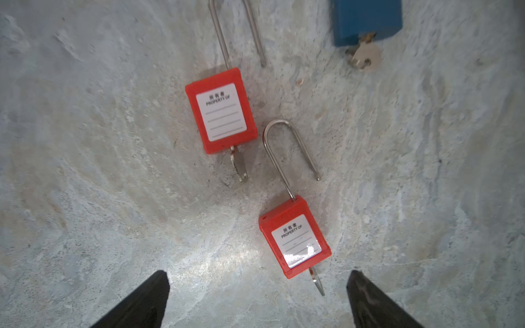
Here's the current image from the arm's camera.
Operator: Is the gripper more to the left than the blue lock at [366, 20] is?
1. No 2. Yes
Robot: 2
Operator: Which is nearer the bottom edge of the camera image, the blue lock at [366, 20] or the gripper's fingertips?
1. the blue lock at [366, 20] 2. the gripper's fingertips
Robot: 2
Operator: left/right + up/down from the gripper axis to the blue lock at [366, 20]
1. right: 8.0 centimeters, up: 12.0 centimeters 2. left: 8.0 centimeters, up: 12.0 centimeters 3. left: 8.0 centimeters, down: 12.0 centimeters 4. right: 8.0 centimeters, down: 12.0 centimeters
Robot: 1
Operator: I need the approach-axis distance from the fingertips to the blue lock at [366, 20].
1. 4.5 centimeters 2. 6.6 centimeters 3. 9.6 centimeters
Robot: 3
